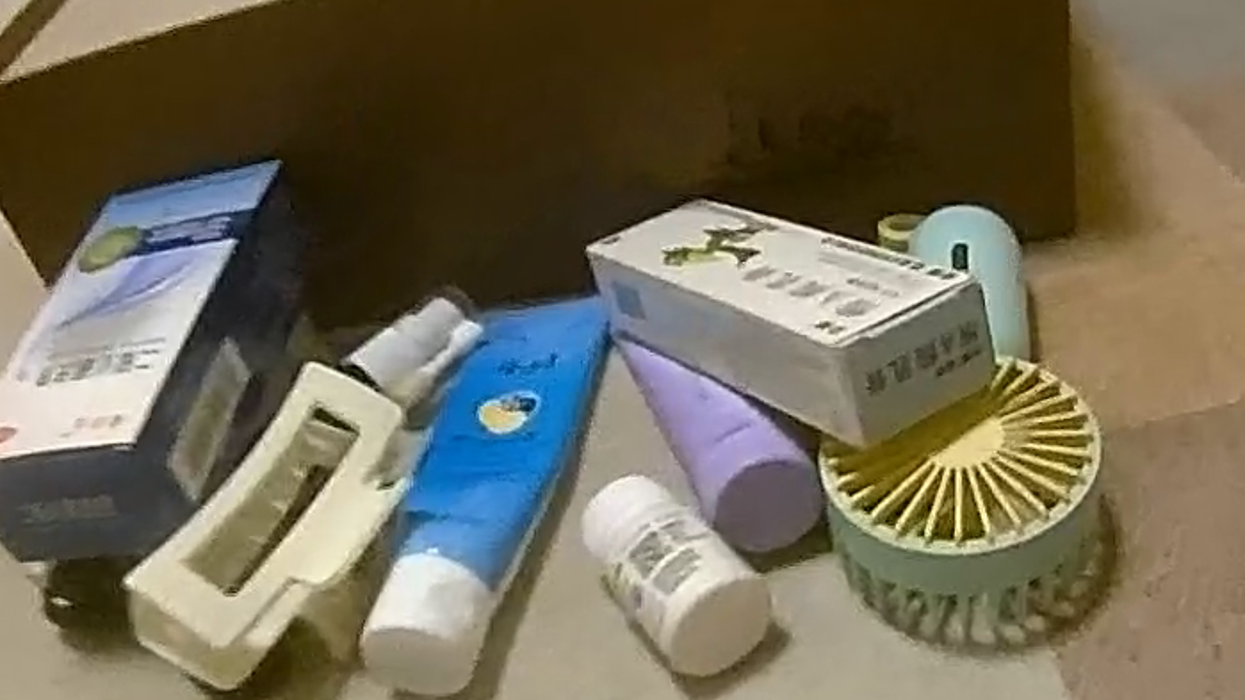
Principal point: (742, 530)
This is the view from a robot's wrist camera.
Operator: What is the position of the small round fan expressed in the camera frame? Axes: x right, y down, z forward. Answer in centimetres.
Robot: (4.5, -0.8, 28.5)
Operator: What is the 3D position of the white pill bottle relative to the camera, given as x, y, z in centimetres with axes x right, y down, z forward?
Robot: (-1.9, 0.8, 29.3)
